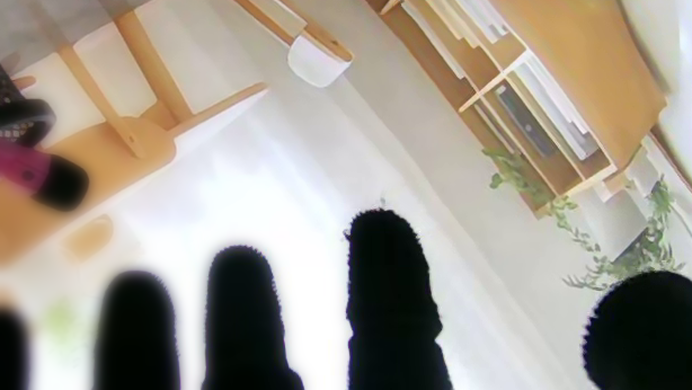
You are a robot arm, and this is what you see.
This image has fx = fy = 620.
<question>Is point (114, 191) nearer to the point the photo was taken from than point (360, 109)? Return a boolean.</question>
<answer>True</answer>
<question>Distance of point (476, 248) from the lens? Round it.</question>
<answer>Roughly 52 centimeters</answer>
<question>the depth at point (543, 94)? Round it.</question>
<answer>Roughly 59 centimeters</answer>
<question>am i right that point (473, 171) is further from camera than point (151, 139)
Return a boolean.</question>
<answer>True</answer>
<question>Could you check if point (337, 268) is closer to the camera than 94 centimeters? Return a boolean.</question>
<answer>True</answer>
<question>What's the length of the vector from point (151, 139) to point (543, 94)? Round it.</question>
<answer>Roughly 36 centimeters</answer>
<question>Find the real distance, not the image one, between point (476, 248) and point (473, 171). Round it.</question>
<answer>Roughly 7 centimeters</answer>
